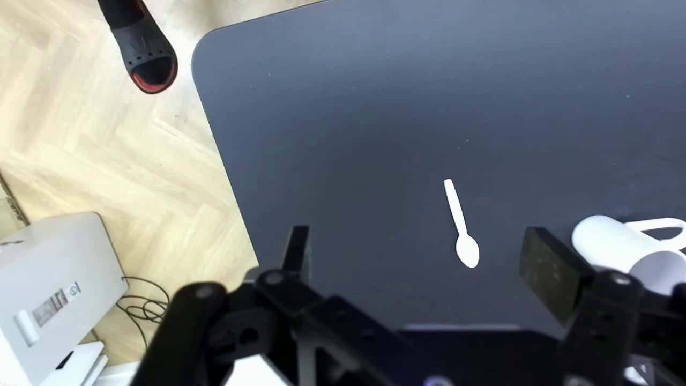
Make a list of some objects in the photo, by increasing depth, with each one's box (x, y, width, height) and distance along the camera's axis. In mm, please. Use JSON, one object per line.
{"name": "white mug", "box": [572, 215, 114, 80], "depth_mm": 538}
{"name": "white plastic spoon", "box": [444, 179, 36, 89], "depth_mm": 619}
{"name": "black red slide sandal", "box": [111, 5, 67, 89], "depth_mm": 831}
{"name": "white printer", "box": [0, 212, 128, 174], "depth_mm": 1208}
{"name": "black cable", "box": [116, 276, 54, 75], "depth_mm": 1573}

